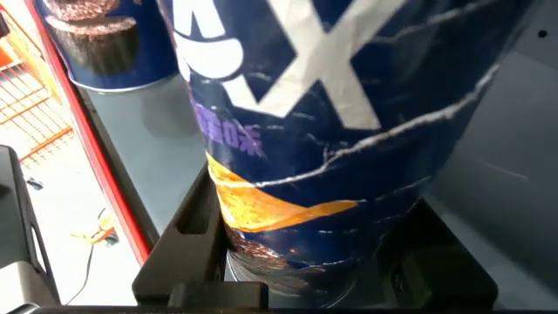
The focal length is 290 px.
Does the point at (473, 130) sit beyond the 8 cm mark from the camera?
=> Yes.
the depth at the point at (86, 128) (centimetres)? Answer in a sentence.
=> The camera is 20.8 cm from the point at (86, 128).
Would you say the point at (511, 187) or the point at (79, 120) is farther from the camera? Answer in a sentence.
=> The point at (79, 120) is more distant.
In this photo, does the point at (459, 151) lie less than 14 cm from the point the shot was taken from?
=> No.
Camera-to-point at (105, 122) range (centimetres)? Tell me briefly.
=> Somewhere near 21.8 cm.
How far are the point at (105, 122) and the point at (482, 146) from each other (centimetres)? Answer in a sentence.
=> That's roughly 27.0 cm.
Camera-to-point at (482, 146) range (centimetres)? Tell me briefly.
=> Close to 18.4 cm.
